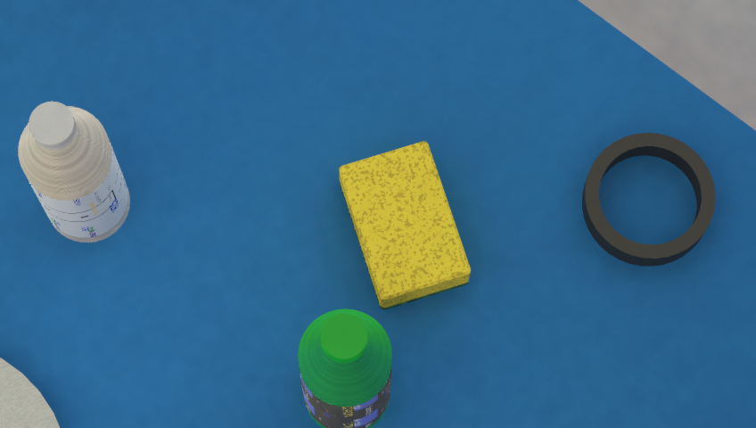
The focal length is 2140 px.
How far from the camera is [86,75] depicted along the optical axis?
163.1 centimetres

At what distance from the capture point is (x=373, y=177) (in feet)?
5.159

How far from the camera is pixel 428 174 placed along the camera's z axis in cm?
157.4

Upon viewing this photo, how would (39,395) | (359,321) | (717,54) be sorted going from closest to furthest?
1. (359,321)
2. (39,395)
3. (717,54)

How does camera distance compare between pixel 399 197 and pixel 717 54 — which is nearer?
pixel 399 197

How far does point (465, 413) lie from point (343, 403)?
0.521 ft

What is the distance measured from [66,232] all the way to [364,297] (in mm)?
225

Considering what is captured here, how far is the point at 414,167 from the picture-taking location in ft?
5.167

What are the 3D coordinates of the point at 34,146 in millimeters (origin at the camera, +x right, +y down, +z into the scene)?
(-232, -45, 1442)

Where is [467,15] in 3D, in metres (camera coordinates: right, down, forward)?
(0.069, -0.153, 1.645)

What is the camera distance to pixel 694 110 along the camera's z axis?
1626 millimetres

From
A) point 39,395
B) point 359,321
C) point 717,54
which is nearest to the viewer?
point 359,321

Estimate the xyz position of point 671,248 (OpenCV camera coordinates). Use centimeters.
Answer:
(21.6, 2.5, 157.2)

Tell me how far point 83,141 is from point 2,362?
0.207 meters

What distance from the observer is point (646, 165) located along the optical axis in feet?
5.295

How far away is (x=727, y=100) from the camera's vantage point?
2.031 metres

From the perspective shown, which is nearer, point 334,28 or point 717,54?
point 334,28

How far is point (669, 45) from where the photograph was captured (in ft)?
6.608

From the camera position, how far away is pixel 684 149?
1.592 meters

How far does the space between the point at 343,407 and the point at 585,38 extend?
1.237ft

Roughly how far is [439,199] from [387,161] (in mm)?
48

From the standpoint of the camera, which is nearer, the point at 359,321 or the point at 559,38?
the point at 359,321

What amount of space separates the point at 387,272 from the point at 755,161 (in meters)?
0.297
